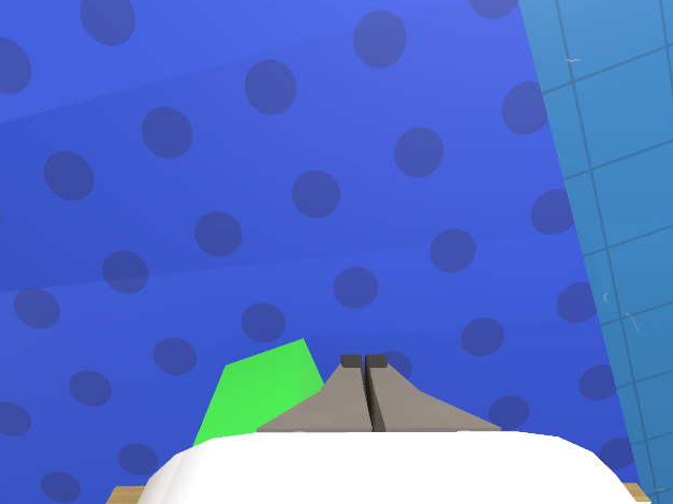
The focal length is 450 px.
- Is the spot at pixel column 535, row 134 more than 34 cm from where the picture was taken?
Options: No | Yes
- No
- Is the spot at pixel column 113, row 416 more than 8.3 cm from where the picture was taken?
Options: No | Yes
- Yes
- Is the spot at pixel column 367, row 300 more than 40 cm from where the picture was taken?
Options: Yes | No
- No
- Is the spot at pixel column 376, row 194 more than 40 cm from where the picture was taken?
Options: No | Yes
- No
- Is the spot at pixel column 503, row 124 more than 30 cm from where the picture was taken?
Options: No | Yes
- No
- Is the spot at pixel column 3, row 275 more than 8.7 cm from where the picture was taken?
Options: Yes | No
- Yes
